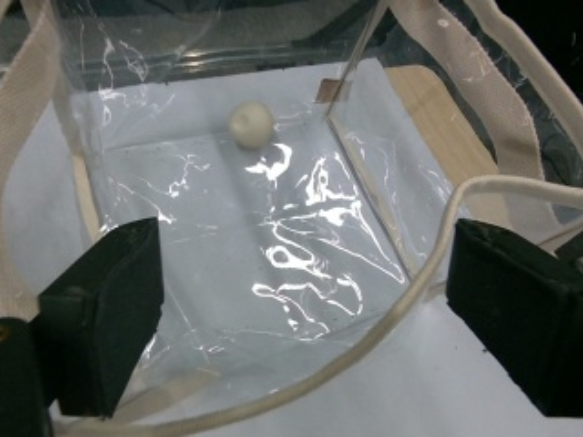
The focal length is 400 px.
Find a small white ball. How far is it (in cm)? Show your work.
Location: (252, 124)
Endpoints: (228, 125), (274, 125)
Span in the image = 274 - 228 = 46 px
Actual span: about 4.3 cm
Depth = focal length * actual span / span in the image = 400 * 4.3 / 46 = 37.4 cm
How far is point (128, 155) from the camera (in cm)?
34.1
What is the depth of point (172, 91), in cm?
37.6
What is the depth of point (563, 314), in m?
0.064
